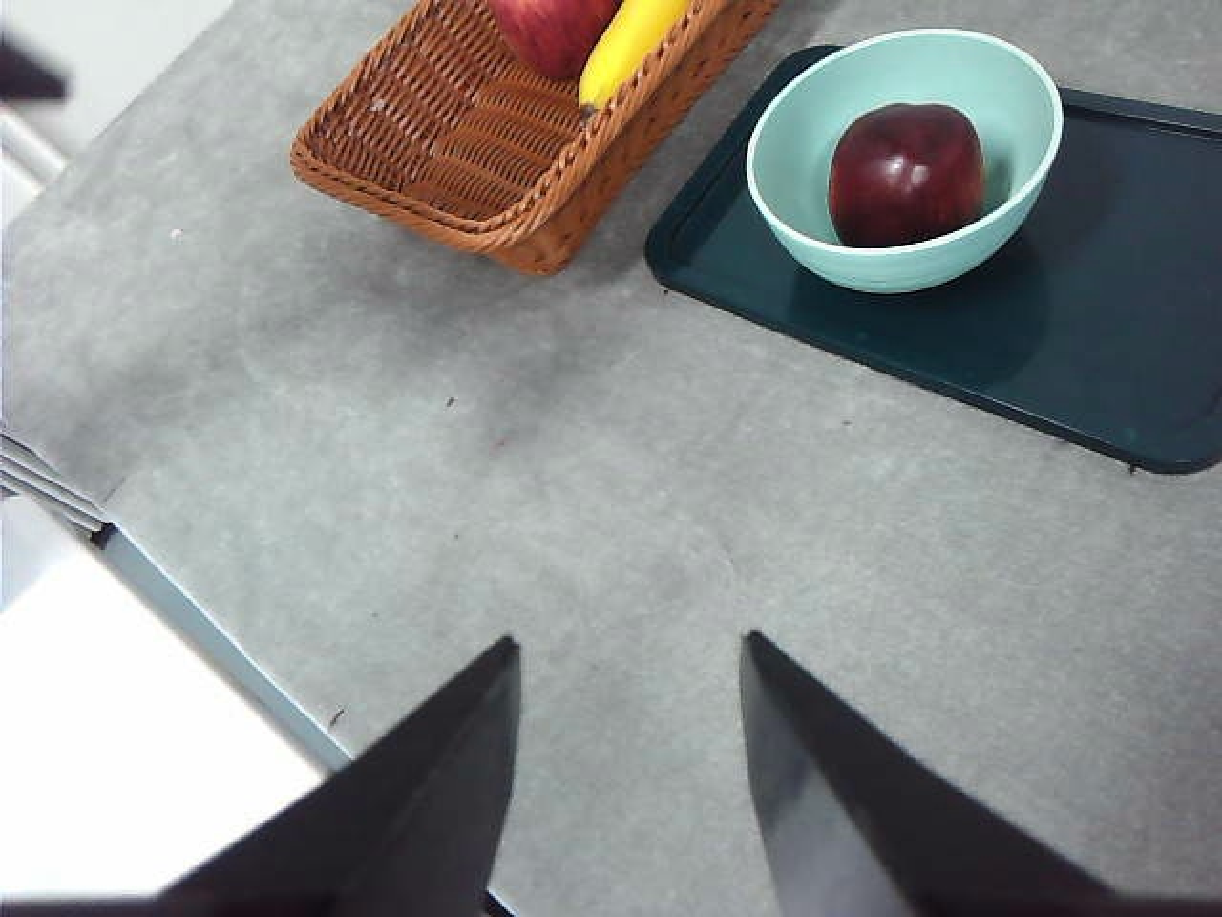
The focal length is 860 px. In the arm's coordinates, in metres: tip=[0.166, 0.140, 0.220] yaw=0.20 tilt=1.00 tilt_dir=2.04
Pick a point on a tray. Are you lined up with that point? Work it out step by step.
Tray: at (1110, 323)
Going straight down, the gripper lands at: (851, 866)
Offset right in the picture ≈ 0.123 m
Offset up in the picture ≈ 0.186 m
Picture right, in the arm's axes = (cos(yaw), sin(yaw)) = (cos(0.20), sin(0.20)) = (0.980, 0.199)
Picture up, in the arm's axes = (-sin(yaw), cos(yaw)) = (-0.199, 0.980)
Move = offset right × picture right + offset up × picture up = 0.123 × (0.980, 0.199) + 0.186 × (-0.199, 0.980) = (0.084, 0.207) m
New position = tip + move = (0.166, 0.140) + (0.084, 0.207) = (0.250, 0.347) m
Length of the move = √(0.084² + 0.207²) = 0.223 m
Lined up (within 0.02 m)? 0.223 ≥ 0.02, so no
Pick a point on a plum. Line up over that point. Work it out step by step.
Plum: at (905, 172)
Going straight down, the gripper lands at: (851, 866)
Offset right in the picture ≈ 0.061 m
Offset up in the picture ≈ 0.234 m
Picture right, in the arm's axes = (cos(yaw), sin(yaw)) = (cos(0.20), sin(0.20)) = (0.980, 0.199)
Picture up, in the arm's axes = (-sin(yaw), cos(yaw)) = (-0.199, 0.980)
Move = offset right × picture right + offset up × picture up = 0.061 × (0.980, 0.199) + 0.234 × (-0.199, 0.980) = (0.013, 0.241) m
New position = tip + move = (0.166, 0.140) + (0.013, 0.241) = (0.179, 0.381) m
Length of the move = √(0.013² + 0.241²) = 0.241 m
Lined up before moving (within 0.02 m)? 0.241 ≥ 0.02, so no
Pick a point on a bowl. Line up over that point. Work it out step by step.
Bowl: at (804, 209)
Going straight down, the gripper lands at: (851, 866)
Offset right in the picture ≈ 0.020 m (measured parallel to the ground, though from here the point appears left of the landing spot)
Offset up in the picture ≈ 0.262 m
Picture right, in the arm's axes = (cos(yaw), sin(yaw)) = (cos(0.20), sin(0.20)) = (0.980, 0.199)
Picture up, in the arm's axes = (-sin(yaw), cos(yaw)) = (-0.199, 0.980)
Move = offset right × picture right + offset up × picture up = 0.020 × (0.980, 0.199) + 0.262 × (-0.199, 0.980) = (-0.033, 0.261) m
New position = tip + move = (0.166, 0.140) + (-0.033, 0.261) = (0.133, 0.401) m
Length of the move = √((-0.033)² + 0.261²) = 0.263 m
Lined up before moving (within 0.02 m)? 0.263 ≥ 0.02, so no
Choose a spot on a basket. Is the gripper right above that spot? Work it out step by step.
Basket: at (478, 153)
Going straight down, the gripper lands at: (851, 866)
Offset right in the picture ≈ -0.162 m
Offset up in the picture ≈ 0.384 m
Picture right, in the arm's axes = (cos(yaw), sin(yaw)) = (cos(0.20), sin(0.20)) = (0.980, 0.199)
Picture up, in the arm's axes = (-sin(yaw), cos(yaw)) = (-0.199, 0.980)
Move = offset right × picture right + offset up × picture up = -0.162 × (0.980, 0.199) + 0.384 × (-0.199, 0.980) = (-0.235, 0.344) m
New position = tip + move = (0.166, 0.140) + (-0.235, 0.344) = (-0.069, 0.484) m
Length of the move = √((-0.235)² + 0.344²) = 0.417 m
Lined up (within 0.02 m)? 0.417 ≥ 0.02, so no
